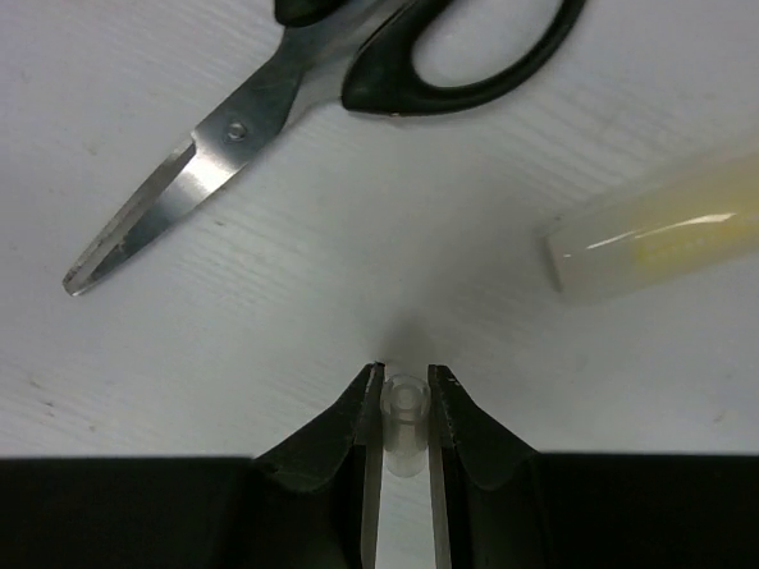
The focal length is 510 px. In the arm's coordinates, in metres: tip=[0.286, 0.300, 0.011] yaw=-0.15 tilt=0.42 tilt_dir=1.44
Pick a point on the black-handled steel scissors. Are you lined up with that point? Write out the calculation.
Black-handled steel scissors: at (346, 50)
Spot straight below the gripper: (405, 375)
Error right in the image ≈ -0.012 m
Error up in the image ≈ 0.086 m
Image right, in the arm's axes = (cos(yaw), sin(yaw)) = (cos(-0.15), sin(-0.15)) = (0.989, -0.149)
Image up, in the arm's axes = (-sin(yaw), cos(yaw)) = (0.149, 0.989)
Move = error right × image right + error up × image up = -0.012 × (0.989, -0.149) + 0.086 × (0.149, 0.989) = (0.001, 0.087) m
New position = tip + move = (0.286, 0.300) + (0.001, 0.087) = (0.287, 0.387) m
Length of the move = √(0.001² + 0.087²) = 0.087 m
Lined up (within 0.02 m)? 0.087 ≥ 0.02, so no
